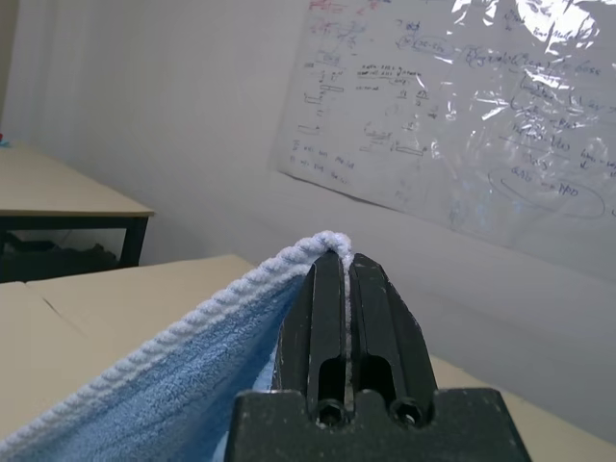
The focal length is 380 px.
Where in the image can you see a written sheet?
(461, 125)

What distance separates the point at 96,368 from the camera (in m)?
0.467
